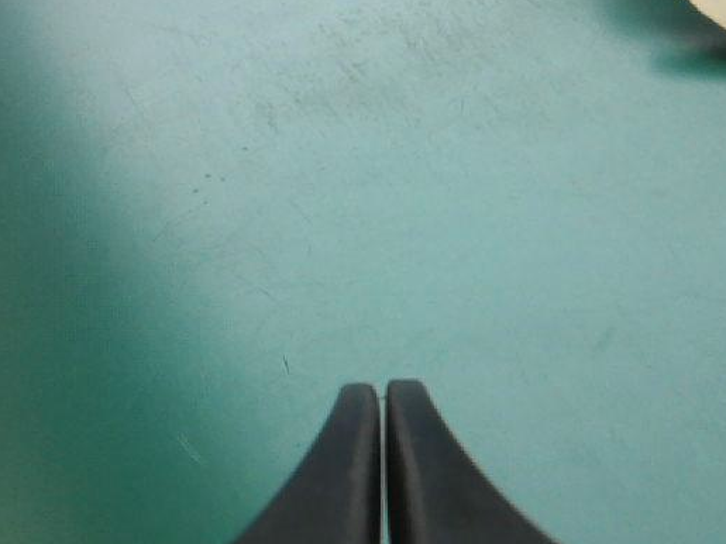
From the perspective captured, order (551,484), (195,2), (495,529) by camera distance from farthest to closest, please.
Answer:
(195,2) > (551,484) > (495,529)

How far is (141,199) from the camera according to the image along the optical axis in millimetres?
383

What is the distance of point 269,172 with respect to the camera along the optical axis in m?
0.382

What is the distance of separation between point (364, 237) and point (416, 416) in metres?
0.243

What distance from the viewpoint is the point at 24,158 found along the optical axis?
1.379ft

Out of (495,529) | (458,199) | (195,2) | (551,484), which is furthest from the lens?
(195,2)

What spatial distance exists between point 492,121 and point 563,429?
0.600 ft

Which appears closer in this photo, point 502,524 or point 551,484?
point 502,524

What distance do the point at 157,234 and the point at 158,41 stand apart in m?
0.185

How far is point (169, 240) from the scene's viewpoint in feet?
1.183

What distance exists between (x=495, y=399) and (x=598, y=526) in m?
0.058

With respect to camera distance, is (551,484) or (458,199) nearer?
(551,484)

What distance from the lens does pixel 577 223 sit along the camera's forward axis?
1.074 ft

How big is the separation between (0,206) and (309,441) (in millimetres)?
239

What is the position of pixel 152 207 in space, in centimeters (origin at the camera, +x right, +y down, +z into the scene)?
(-11.3, -3.5, 37.8)

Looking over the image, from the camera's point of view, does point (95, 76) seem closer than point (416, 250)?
No

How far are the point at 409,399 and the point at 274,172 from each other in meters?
0.289

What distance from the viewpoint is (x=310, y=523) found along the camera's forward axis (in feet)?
0.251

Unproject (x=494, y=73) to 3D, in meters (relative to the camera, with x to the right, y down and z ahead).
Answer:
(0.077, -0.117, 0.407)

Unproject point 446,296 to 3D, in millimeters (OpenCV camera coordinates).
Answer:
(37, 11, 312)

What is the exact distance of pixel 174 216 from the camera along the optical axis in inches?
14.59

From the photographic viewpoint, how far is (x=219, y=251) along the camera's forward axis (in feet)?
1.150

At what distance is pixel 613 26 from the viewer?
0.418m
